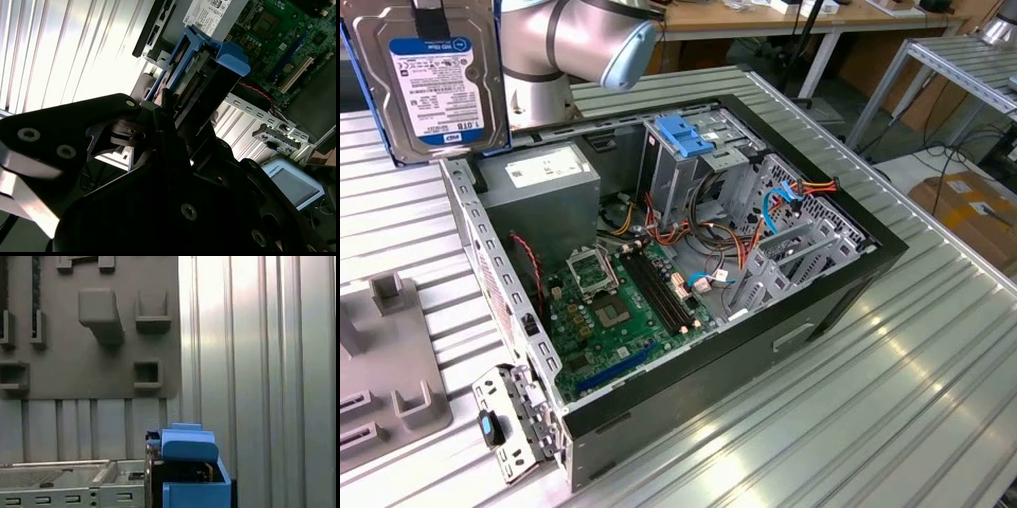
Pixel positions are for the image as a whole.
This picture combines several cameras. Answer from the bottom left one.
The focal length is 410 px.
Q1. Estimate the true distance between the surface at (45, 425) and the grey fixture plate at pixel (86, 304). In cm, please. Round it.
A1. 19 centimeters

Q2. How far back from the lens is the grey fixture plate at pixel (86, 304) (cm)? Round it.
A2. 33 centimeters

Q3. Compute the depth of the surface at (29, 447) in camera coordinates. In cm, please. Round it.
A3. 46 centimeters

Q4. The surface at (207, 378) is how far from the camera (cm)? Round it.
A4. 48 centimeters

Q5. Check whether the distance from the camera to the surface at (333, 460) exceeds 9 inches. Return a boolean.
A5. True

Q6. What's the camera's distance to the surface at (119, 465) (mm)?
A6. 451 millimeters

